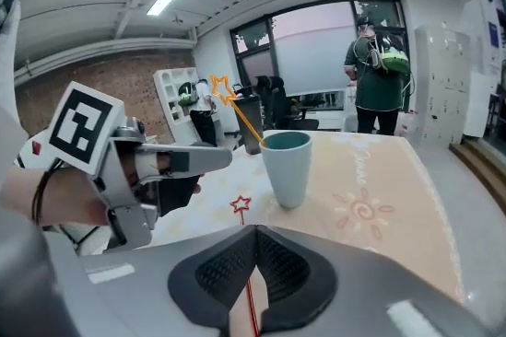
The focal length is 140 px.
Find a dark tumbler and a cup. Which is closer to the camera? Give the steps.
Dark tumbler: at (250, 107), depth ≈ 40.2 cm
Cup: at (287, 151), depth ≈ 17.8 cm
Depths: 17.8 < 40.2
Closer to the camera: cup
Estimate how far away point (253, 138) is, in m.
0.451
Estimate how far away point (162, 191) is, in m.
0.148
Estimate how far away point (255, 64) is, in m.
2.865
